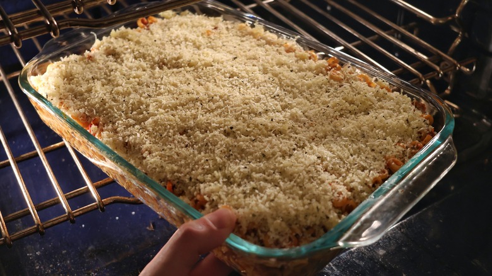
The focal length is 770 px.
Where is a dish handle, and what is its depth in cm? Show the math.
Pixel: (401, 196)
Edge pixels: (344, 247), (454, 147)
Size in pixels = √((454 − 344)² + (247 − 147)²) = 149 px
Actual size ≈ 10.2 cm
Depth = focal length × actual size ÷ size in pixels = 770 × 10.2 ÷ 149 = 52.7 cm
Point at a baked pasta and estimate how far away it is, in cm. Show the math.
Pixel: (241, 121)
Edge pixels: (49, 68), (399, 166)
Size in pixels = √((399 − 49)² + (166 − 68)²) = 363 px
Actual size ≈ 28.9 cm
Depth = focal length × actual size ÷ size in pixels = 770 × 28.9 ÷ 363 = 61.3 cm
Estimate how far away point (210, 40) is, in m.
0.719
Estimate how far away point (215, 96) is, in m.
0.637
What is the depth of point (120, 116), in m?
0.617
